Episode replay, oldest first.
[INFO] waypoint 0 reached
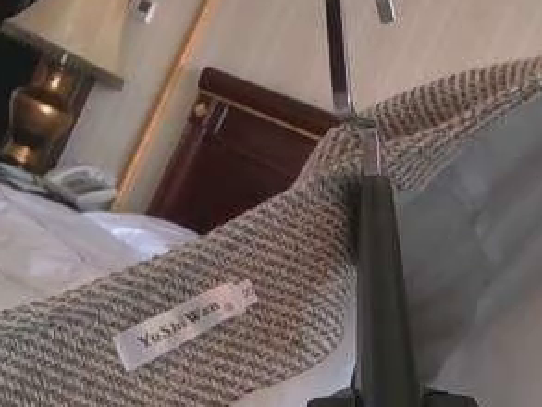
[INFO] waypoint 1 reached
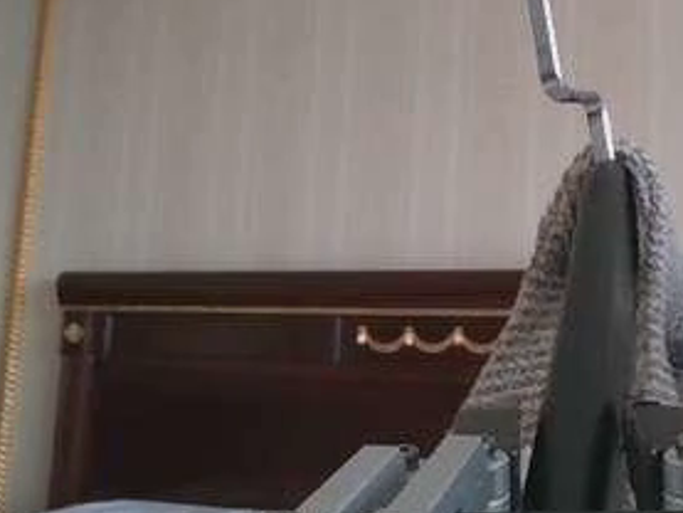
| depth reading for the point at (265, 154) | 7.7 ft |
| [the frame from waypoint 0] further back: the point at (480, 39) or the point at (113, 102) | The point at (113, 102) |
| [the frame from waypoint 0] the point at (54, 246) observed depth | 4.4 ft |
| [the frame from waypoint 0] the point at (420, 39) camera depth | 7.1 ft |
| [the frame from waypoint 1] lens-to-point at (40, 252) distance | 8.6 ft |
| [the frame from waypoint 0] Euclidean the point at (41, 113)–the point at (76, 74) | 0.6 ft |
